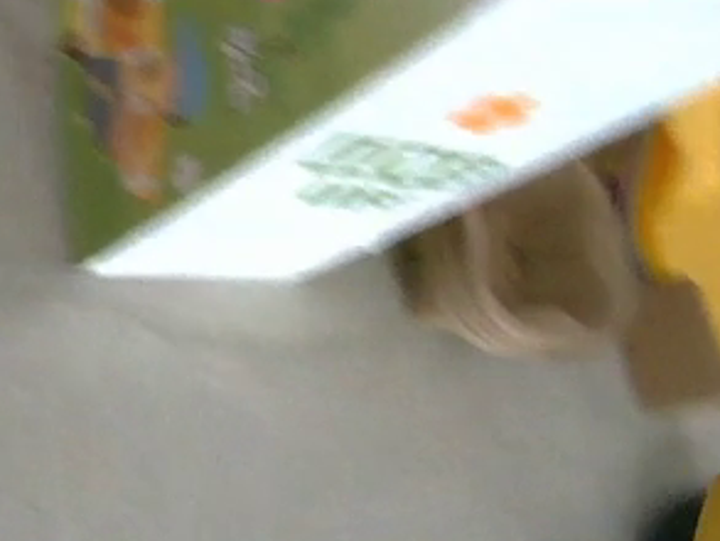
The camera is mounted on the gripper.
Q: Find out if the spot at <99, 303> is farther than 0.83 m from the camera
A: no
Q: depth from camera for the spot at <669, 35>
A: 0.258 m
Q: How far away from the viewer does the spot at <404, 281> sit?
A: 0.484 m
Q: Which has more distance from the camera: the spot at <460, 25> or the spot at <67, 70>?
A: the spot at <67, 70>
Q: Estimate how far from the lens the spot at <394, 510> is.
A: 0.437 m
